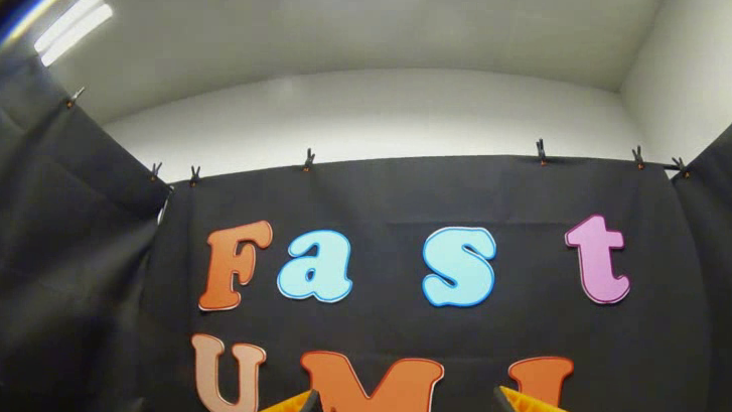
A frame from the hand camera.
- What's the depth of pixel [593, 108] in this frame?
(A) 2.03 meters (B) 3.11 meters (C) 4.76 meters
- A
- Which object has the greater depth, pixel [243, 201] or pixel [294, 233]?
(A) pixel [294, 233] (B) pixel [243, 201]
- B
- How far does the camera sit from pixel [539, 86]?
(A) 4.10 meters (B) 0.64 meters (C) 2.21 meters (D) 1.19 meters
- C
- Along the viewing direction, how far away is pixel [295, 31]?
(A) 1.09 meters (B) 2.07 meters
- B
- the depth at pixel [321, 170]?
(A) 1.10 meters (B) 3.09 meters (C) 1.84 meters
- A
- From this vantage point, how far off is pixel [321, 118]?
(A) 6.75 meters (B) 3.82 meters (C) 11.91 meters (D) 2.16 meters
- D
